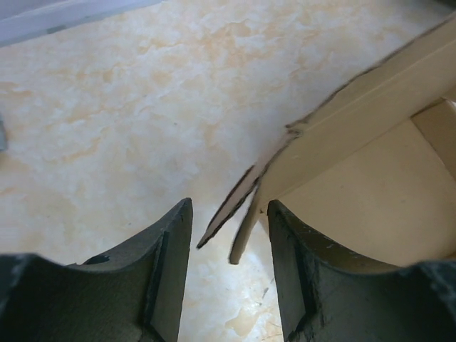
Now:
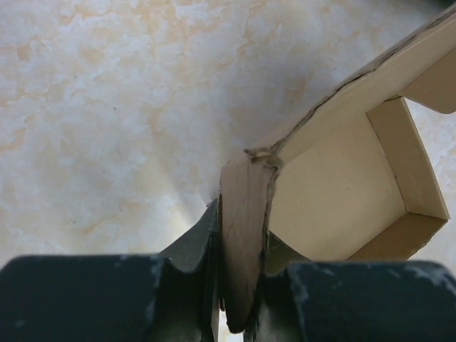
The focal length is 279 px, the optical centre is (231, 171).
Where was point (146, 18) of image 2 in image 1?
[209, 48]
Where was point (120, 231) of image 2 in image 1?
hidden
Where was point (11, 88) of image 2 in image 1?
[94, 104]
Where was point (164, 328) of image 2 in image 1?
on the gripper
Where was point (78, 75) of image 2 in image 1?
[147, 95]
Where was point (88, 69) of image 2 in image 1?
[156, 90]
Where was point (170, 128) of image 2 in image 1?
[223, 143]
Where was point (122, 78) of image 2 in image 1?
[184, 98]
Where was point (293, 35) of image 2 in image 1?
[345, 61]
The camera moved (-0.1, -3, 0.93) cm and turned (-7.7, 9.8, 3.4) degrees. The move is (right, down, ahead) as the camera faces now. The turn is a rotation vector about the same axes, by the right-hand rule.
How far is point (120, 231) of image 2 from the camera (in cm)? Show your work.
In image 1: hidden, so can't triangulate
Depth ≈ 33.6 cm
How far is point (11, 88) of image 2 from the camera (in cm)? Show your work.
In image 1: (94, 104)
Lens distortion: small
Without the rotation = (94, 104) rotated by (7.7, -9.8, -3.4) degrees = (15, 64)
Parallax in y = 64 − 88 = -24 px
Pixels from centre = 64 − 171 = -107 px
Depth = (focal length × move down − pixels from centre × move ahead) / parallax = (279 × (-3) − (-107) × 0.93) / (-24) = (-837 − (-99.51)) / (-24) = -737.49 / (-24) = 30.7 cm
